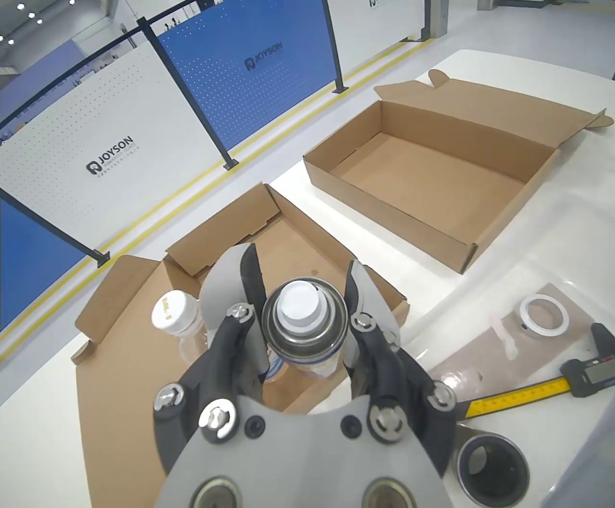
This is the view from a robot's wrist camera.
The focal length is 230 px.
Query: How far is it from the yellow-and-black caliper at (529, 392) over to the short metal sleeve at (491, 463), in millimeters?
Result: Roughly 94 mm.
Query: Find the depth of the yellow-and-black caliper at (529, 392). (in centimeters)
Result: That's 21.0 cm.
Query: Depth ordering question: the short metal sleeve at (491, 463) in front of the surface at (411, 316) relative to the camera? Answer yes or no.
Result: Yes.
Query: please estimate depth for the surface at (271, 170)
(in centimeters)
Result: 196.6 cm from the camera.
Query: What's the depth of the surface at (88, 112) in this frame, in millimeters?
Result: 1473 mm, roughly.
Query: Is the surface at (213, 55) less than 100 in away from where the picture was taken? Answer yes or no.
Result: Yes.
